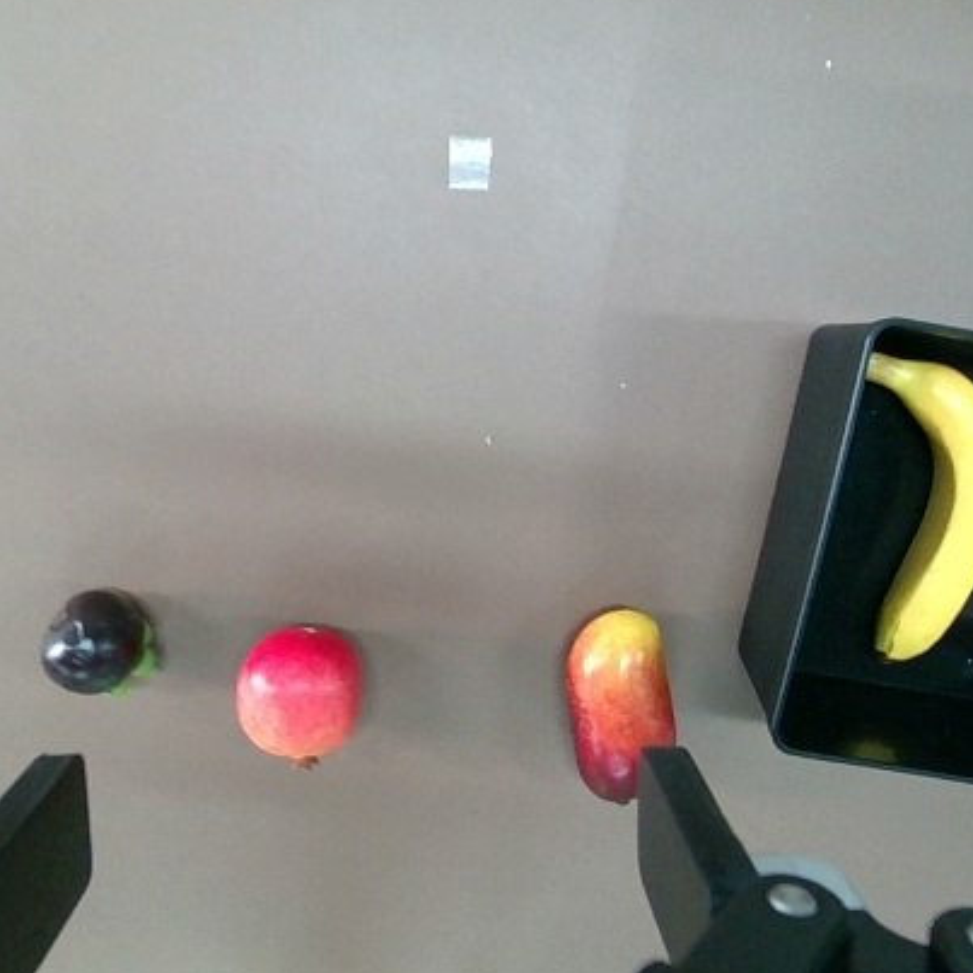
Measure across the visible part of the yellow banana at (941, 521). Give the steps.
True size ≈ 15.9 cm
Endpoints: (937, 364), (944, 631)
Size in the image = √((944 − 937)² + (631 − 364)²) = 267 px
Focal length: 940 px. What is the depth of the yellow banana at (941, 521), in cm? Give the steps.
Depth = focal length × true size ÷ size in the image = 940 × 15.9 ÷ 267 = 56.0 cm
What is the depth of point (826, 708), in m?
0.56
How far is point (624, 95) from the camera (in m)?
0.55
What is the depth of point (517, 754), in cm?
61.8
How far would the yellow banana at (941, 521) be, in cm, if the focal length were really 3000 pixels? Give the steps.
Depth = focal length × true size ÷ size in the image = 3000 × 15.9 ÷ 267 = 178.7 cm
